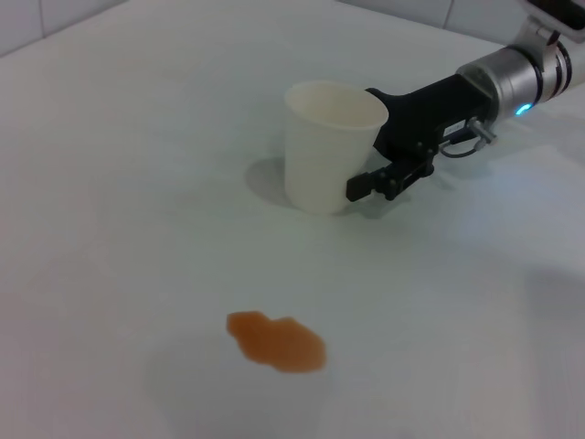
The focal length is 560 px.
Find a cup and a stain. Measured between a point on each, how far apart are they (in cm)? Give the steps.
Cup: pixel (334, 104), depth ~ 42.5 cm
Stain: pixel (281, 343), depth ~ 32.2 cm
Difference in the image plane ~ 16.5 cm
Depth difference = 42.5 - 32.2 = 10.3 cm
Distance = sqrt(difference in the image plane**2 + depth difference**2) = sqrt(16.5**2 + 10.3**2) = 19.5 cm
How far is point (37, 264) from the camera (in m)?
0.34
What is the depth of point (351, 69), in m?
0.65
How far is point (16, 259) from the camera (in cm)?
33.6
